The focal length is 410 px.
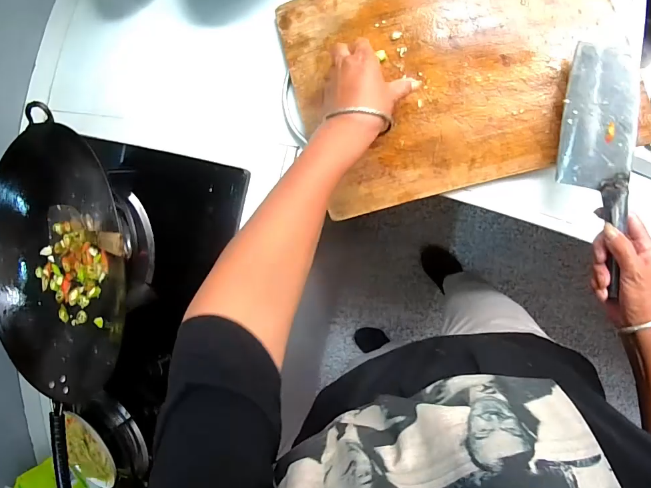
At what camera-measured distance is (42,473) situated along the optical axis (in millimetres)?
687

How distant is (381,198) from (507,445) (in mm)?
338

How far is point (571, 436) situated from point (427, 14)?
1.552 ft

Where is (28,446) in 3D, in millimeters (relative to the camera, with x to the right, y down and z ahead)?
(-760, 465, 720)

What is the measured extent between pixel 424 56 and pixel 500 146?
5.59 inches

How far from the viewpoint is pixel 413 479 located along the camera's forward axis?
212 millimetres

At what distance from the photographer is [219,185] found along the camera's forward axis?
56.0 cm

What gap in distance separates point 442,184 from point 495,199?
66 millimetres

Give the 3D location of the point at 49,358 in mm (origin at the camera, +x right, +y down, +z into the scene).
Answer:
(-439, 164, 517)

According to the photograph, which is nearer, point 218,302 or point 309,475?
point 309,475

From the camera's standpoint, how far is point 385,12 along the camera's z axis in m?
0.455

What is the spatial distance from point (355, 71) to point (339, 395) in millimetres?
310

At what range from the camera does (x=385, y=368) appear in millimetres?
372

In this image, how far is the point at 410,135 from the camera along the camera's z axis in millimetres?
464

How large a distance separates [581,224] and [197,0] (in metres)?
0.648

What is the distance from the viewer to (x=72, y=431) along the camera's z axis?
58.3 centimetres

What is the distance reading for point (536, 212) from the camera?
44.6 centimetres

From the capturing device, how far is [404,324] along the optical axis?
1336 mm

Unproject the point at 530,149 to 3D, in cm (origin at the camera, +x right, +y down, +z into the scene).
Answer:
(23.6, -11.5, 42.8)
